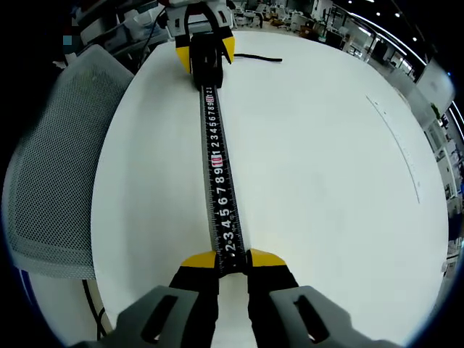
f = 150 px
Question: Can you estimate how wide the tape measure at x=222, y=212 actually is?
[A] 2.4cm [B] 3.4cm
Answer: A

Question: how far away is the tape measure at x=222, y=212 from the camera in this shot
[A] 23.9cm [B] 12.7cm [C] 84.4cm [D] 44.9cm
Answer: B

